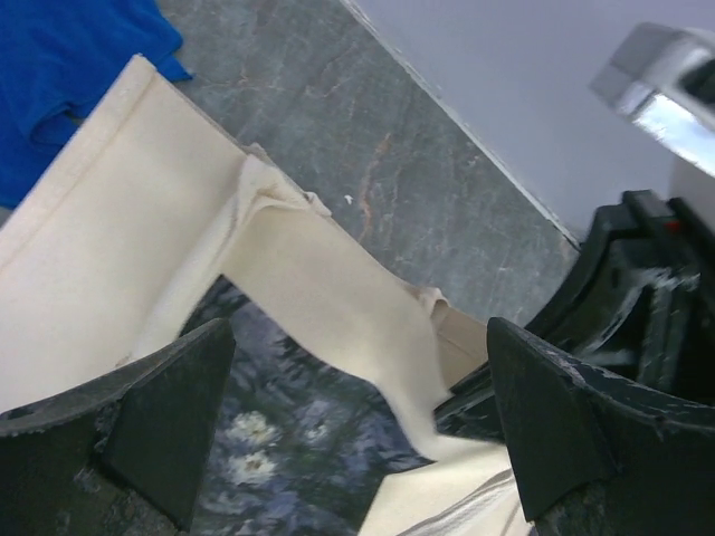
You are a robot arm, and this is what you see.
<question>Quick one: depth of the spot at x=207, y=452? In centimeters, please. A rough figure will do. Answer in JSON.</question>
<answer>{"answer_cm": 12}</answer>
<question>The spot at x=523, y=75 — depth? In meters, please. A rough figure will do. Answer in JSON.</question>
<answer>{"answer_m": 0.50}</answer>
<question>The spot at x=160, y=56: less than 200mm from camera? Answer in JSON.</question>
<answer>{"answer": false}</answer>
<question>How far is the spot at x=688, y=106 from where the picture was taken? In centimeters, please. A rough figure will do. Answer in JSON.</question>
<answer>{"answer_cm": 11}</answer>
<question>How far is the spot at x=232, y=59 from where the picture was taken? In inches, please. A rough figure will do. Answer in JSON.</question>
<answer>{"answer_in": 18}</answer>
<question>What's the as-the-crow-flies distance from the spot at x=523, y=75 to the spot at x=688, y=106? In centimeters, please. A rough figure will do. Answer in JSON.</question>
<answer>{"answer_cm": 44}</answer>
